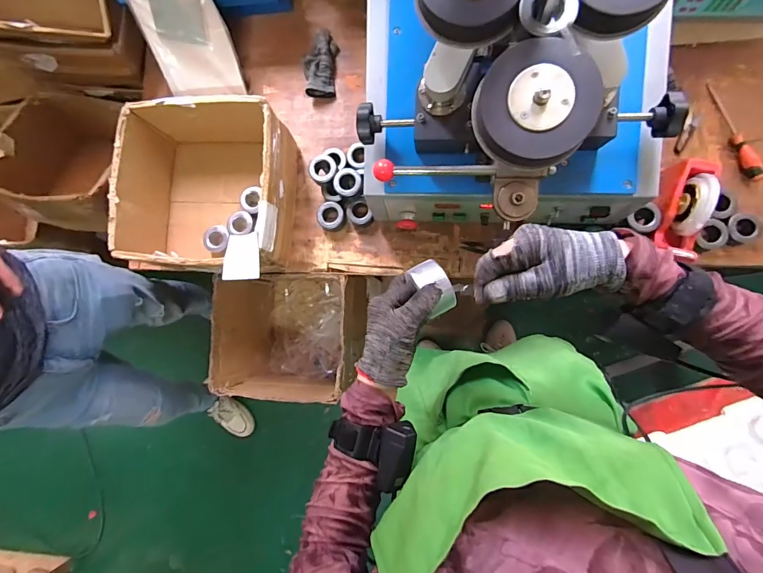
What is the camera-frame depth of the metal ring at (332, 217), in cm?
87.0
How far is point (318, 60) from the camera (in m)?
0.883
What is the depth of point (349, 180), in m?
0.823
